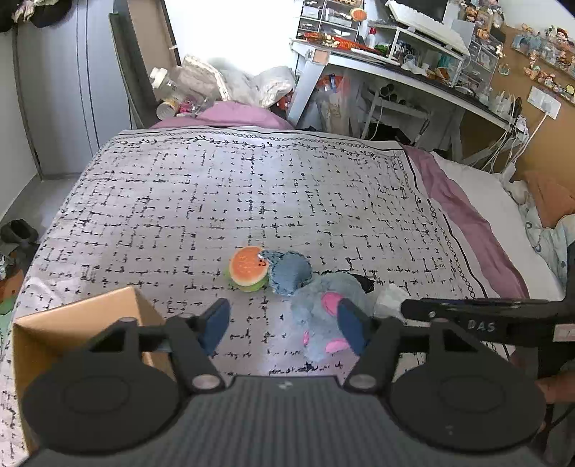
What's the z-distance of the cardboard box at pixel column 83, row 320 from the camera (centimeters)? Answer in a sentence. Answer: The cardboard box at pixel column 83, row 320 lies at roughly 19.4 cm from the camera.
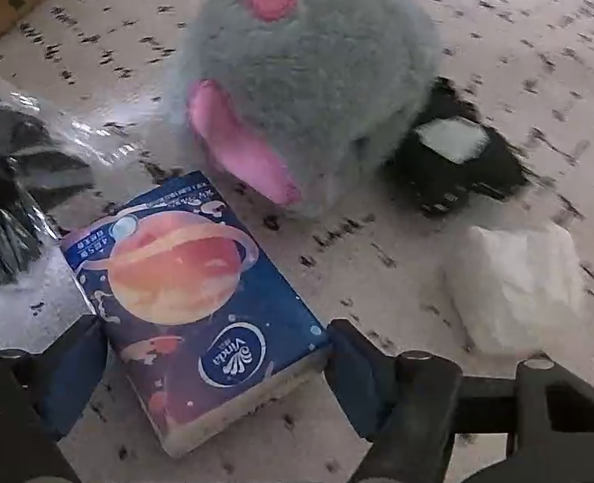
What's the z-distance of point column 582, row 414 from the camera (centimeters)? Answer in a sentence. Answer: Point column 582, row 414 lies at roughly 7.8 cm from the camera.
